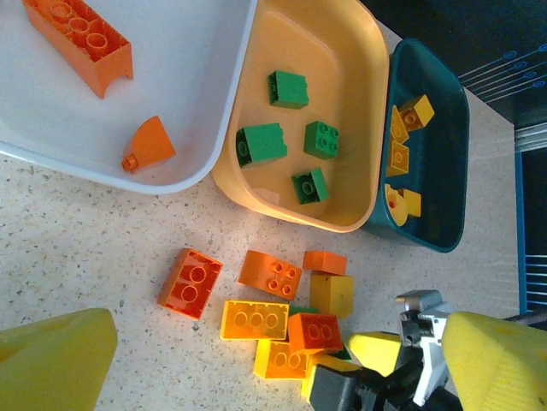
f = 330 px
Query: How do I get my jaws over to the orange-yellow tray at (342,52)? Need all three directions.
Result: Looks like 73 mm right, 55 mm up and 364 mm forward.
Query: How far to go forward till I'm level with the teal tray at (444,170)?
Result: The teal tray at (444,170): 359 mm.
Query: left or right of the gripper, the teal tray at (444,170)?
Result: Looks like right.
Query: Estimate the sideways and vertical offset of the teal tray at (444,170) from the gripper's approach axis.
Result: The sideways and vertical offset from the gripper's axis to the teal tray at (444,170) is 225 mm right and 90 mm down.
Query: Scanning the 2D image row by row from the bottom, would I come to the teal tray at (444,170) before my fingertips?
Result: No.
